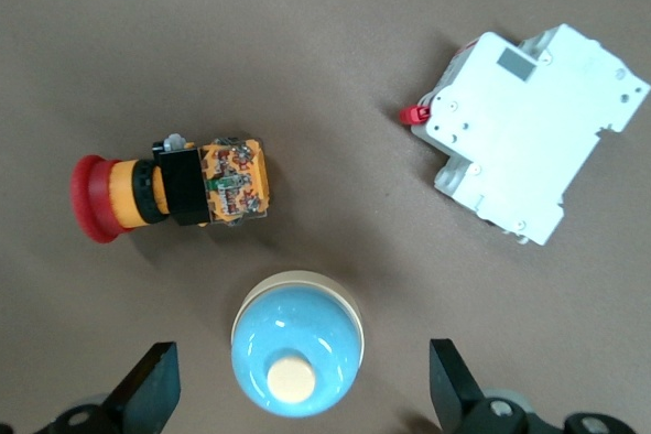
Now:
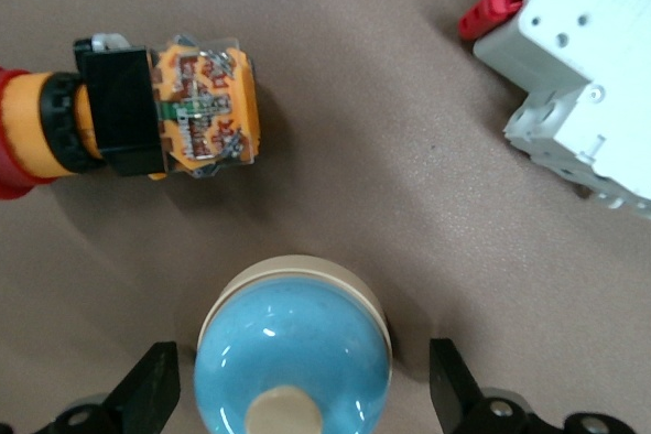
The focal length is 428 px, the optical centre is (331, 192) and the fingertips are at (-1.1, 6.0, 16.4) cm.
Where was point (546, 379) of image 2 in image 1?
[474, 349]
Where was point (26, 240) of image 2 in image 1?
[110, 267]
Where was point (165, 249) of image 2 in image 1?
[207, 270]
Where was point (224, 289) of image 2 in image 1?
[247, 295]
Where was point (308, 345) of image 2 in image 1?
[306, 330]
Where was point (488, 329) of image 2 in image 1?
[431, 316]
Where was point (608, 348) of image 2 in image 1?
[515, 326]
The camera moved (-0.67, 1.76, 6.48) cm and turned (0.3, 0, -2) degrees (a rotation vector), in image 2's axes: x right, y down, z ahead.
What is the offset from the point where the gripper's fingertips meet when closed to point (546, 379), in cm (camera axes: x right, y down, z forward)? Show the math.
Same point in image 1: (474, 349)
Lens distortion: small
Corrected for the turn = (474, 349) rotated by (-0.3, 0, 2) degrees = (469, 356)
Disparity in x = 469 - 546 = -77 px
Pixels from centre = 469 - 331 = 138 px
Depth = (focal length · move right - pixels from centre · move ahead) / disparity = (428 · (-0.67) - 138 · 6.48) / (-77) = (-286.76 - 894.24) / (-77) = -1181 / (-77) = 15.3 cm
Right of the camera ≈ 7.8 cm
Down from the camera ≈ 6.8 cm
Offset = (right, down, depth) - fingertips = (7.8, 6.8, 15.3) - (-1.1, 6.0, 16.4) = (8.9, 0.8, -1.1) cm
Would the fingertips close on that exact spot? no
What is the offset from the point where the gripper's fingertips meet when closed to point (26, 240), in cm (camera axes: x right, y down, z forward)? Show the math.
Same point in image 1: (110, 267)
Lens distortion: small
Corrected for the turn = (110, 267) rotated by (-0.3, 0, 2) degrees = (107, 262)
Disparity in x = 107 - 26 = 81 px
Pixels from centre = 107 - 331 = -224 px
Depth = (focal length · move right - pixels from centre · move ahead) / disparity = (428 · (-0.67) - (-224) · 6.48) / 81 = (-286.76 - (-1451.52)) / 81 = 1164.76 / 81 = 14.4 cm
Right of the camera = (x - centre x) · depth / focal length = (26 - 331) · 14.4 / 428 = -10.3 cm
Down from the camera = (y - centre y) · depth / focal length = (240 - 192) · 14.4 / 428 = 1.6 cm
Offset = (right, down, depth) - fingertips = (-10.3, 1.6, 14.4) - (-1.1, 6.0, 16.4) = (-9.2, -4.4, -2.0) cm
Would the fingertips close on that exact spot? no
